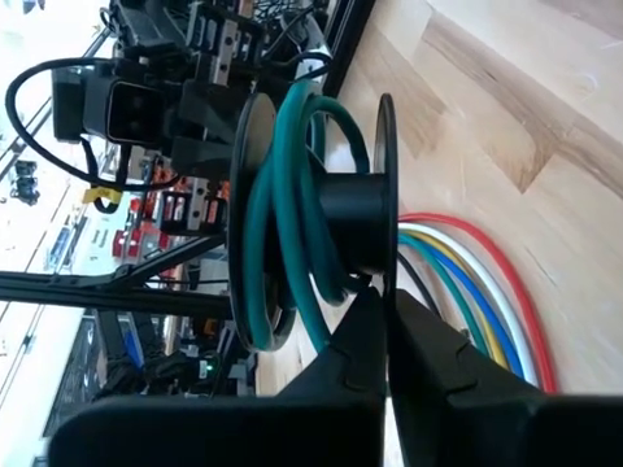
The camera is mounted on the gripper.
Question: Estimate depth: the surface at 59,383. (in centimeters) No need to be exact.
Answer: 414 cm

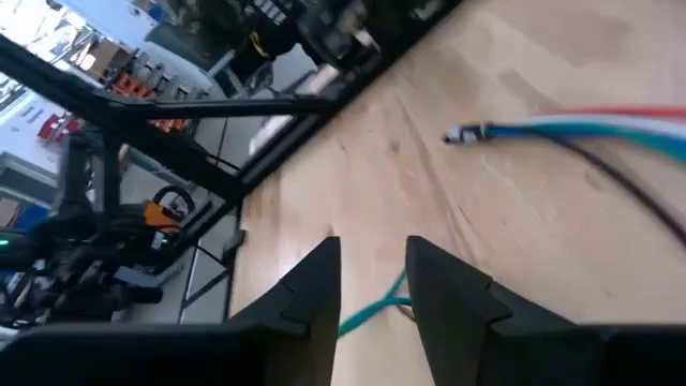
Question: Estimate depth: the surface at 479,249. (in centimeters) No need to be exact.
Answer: 25 cm

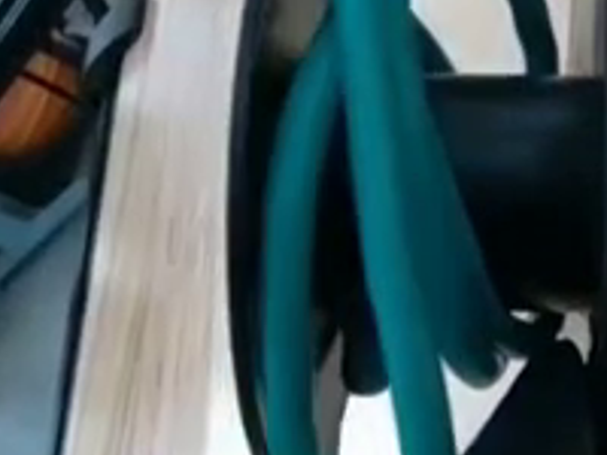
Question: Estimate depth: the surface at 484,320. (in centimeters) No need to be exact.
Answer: 10 cm

